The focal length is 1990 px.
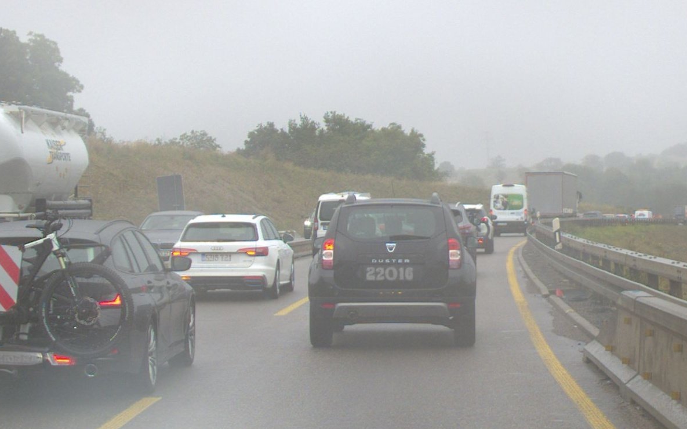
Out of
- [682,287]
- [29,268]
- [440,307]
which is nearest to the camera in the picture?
[29,268]

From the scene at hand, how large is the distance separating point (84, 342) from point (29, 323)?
420 millimetres

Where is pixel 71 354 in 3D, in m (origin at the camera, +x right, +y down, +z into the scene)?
(-1.97, 1.00, 14.39)

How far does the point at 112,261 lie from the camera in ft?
47.7

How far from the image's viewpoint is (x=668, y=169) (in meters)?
16.8

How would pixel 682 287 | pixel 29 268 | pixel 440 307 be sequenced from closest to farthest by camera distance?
1. pixel 29 268
2. pixel 682 287
3. pixel 440 307

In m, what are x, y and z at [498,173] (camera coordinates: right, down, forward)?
(1.33, -0.35, 16.94)

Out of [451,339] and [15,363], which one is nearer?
[15,363]

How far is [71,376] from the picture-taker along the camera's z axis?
14.4m

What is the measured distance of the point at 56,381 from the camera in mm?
14362

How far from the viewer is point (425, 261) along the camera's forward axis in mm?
20531

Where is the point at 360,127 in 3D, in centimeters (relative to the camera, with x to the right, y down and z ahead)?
(17, -89, 2044)

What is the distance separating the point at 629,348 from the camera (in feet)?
56.1

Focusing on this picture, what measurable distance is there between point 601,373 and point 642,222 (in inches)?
52.1

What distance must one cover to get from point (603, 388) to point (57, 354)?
4.92 m

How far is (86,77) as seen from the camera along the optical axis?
14436 millimetres

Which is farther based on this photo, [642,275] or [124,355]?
[642,275]

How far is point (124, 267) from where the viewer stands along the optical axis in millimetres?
14484

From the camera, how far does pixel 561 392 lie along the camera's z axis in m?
16.9

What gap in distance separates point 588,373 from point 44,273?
496cm

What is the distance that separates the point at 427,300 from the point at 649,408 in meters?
5.84

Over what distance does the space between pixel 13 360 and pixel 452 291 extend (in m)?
7.04

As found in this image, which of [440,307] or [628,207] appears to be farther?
[440,307]
